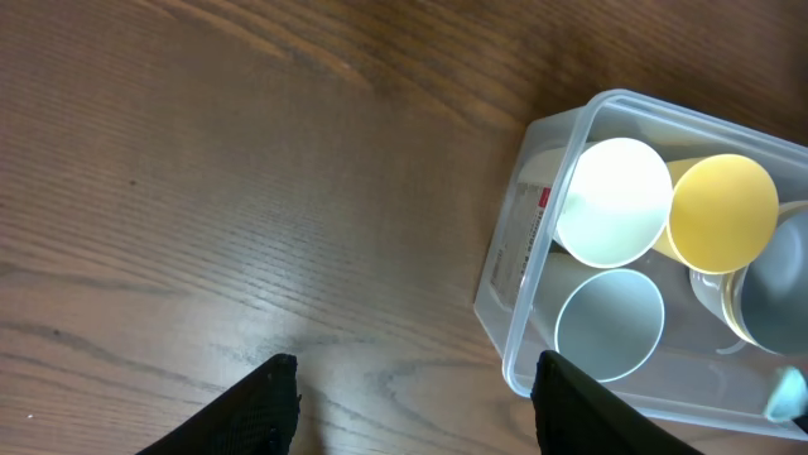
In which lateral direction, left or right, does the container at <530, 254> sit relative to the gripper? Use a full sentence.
From the hand's current position, the container at <530, 254> is to the right.
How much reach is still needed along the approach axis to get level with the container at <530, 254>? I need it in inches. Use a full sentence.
To be level with the container at <530, 254>, the gripper must still advance 5.2 inches.
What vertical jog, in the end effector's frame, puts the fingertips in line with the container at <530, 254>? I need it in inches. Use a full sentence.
In gripper coordinates, the vertical correction needed to align with the container at <530, 254> is 1.7 inches down.
